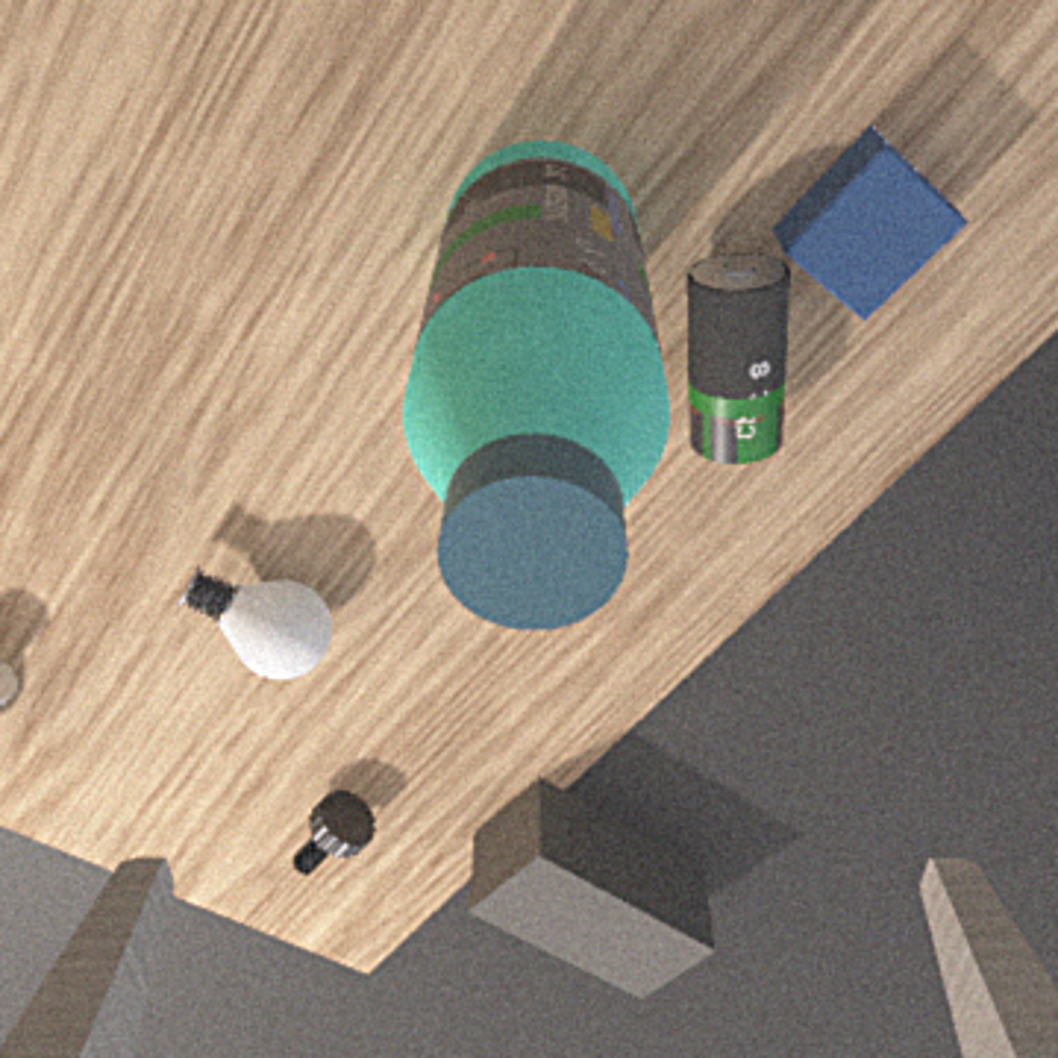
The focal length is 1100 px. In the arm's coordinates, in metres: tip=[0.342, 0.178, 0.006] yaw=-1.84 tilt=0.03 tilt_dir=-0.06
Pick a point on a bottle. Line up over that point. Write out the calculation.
Bottle: at (536, 386)
Going straight down, the gripper lands at: (548, 597)
Offset right in the picture ≈ -0.003 m
Offset up in the picture ≈ 0.025 m
Picture right, in the arm's axes = (cos(yaw), sin(yaw)) = (cos(-1.84), sin(-1.84)) = (-0.266, -0.964)
Picture up, in the arm's axes = (-sin(yaw), cos(yaw)) = (0.964, -0.266)
Move = offset right × picture right + offset up × picture up = -0.003 × (-0.266, -0.964) + 0.025 × (0.964, -0.266) = (0.025, -0.004) m
New position = tip + move = (0.342, 0.178) + (0.025, -0.004) = (0.367, 0.174) m
Distance to move = √(0.025² + (-0.004)²) = 0.025 m
Already lined up (within 0.02 m)? 0.025 ≥ 0.02, so no
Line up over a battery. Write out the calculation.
Battery: at (736, 357)
Going straight down, the gripper lands at: (548, 597)
Offset right in the picture ≈ 0.047 m
Offset up in the picture ≈ -0.013 m (measured parallel to the ground, though from here the point appears above the landing spot)
Picture right, in the arm's axes = (cos(yaw), sin(yaw)) = (cos(-1.84), sin(-1.84)) = (-0.266, -0.964)
Picture up, in the arm's axes = (-sin(yaw), cos(yaw)) = (0.964, -0.266)
Move = offset right × picture right + offset up × picture up = 0.047 × (-0.266, -0.964) + (-0.013) × (0.964, -0.266) = (-0.025, -0.042) m
New position = tip + move = (0.342, 0.178) + (-0.025, -0.042) = (0.317, 0.136) m
Distance to move = √((-0.025)² + (-0.042)²) = 0.049 m
Already lined up (within 0.02 m)? 0.049 ≥ 0.02, so no
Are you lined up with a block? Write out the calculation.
Block: at (868, 224)
Going straight down, the gripper lands at: (548, 597)
Offset right in the picture ≈ 0.077 m
Offset up in the picture ≈ 0.019 m
Picture right, in the arm's axes = (cos(yaw), sin(yaw)) = (cos(-1.84), sin(-1.84)) = (-0.266, -0.964)
Picture up, in the arm's axes = (-sin(yaw), cos(yaw)) = (0.964, -0.266)
Move = offset right × picture right + offset up × picture up = 0.077 × (-0.266, -0.964) + 0.019 × (0.964, -0.266) = (-0.002, -0.079) m
New position = tip + move = (0.342, 0.178) + (-0.002, -0.079) = (0.340, 0.099) m
Distance to move = √((-0.002)² + (-0.079)²) = 0.079 m
Lined up (within 0.02 m)? 0.079 ≥ 0.02, so no
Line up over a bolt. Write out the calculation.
Bolt: at (336, 830)
Going straight down, the gripper lands at: (548, 597)
Offset right in the picture ≈ -0.076 m
Offset up in the picture ≈ -0.203 m
Picture right, in the arm's axes = (cos(yaw), sin(yaw)) = (cos(-1.84), sin(-1.84)) = (-0.266, -0.964)
Picture up, in the arm's axes = (-sin(yaw), cos(yaw)) = (0.964, -0.266)
Move = offset right × picture right + offset up × picture up = -0.076 × (-0.266, -0.964) + (-0.203) × (0.964, -0.266) = (-0.175, 0.127) m
New position = tip + move = (0.342, 0.178) + (-0.175, 0.127) = (0.167, 0.305) m
Distance to move = √((-0.175)² + 0.127²) = 0.216 m
Already lined up (within 0.02 m)? 0.216 ≥ 0.02, so no
